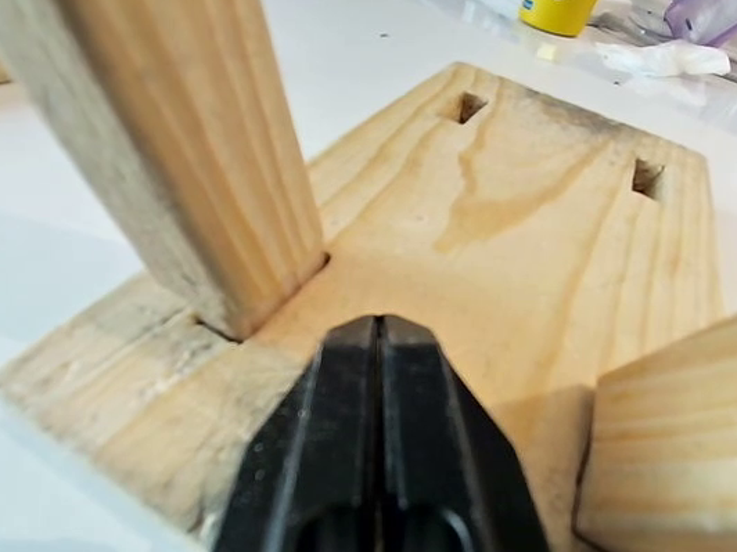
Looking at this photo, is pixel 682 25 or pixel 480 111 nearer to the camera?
pixel 480 111

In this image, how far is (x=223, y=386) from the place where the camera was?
8.5 centimetres

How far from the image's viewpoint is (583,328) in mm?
112

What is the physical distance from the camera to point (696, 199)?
17.1 cm

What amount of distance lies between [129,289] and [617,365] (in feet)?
0.40

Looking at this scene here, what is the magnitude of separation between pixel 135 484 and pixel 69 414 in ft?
0.06

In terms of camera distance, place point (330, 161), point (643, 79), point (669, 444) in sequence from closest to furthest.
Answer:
point (669, 444) → point (330, 161) → point (643, 79)

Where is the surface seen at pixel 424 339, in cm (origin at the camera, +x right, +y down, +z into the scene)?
(1.1, 1.2, 8.0)

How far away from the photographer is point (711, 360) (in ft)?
0.24

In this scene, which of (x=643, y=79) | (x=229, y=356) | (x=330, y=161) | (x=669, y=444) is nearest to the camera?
(x=669, y=444)

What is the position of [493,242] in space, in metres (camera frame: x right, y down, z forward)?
(0.038, -0.010, 0.129)

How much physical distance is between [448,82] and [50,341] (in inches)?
7.22

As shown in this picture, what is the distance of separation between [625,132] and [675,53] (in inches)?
10.94

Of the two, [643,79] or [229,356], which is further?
[643,79]

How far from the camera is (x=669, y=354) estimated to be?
0.267 feet

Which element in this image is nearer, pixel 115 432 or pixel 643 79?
pixel 115 432

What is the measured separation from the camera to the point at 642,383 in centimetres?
8.4

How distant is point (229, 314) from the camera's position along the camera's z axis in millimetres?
89

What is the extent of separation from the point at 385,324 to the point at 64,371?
6.4cm

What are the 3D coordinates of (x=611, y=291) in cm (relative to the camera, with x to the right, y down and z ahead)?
(7.1, 0.5, 12.4)

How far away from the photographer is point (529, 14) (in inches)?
17.61

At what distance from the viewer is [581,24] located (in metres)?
0.45
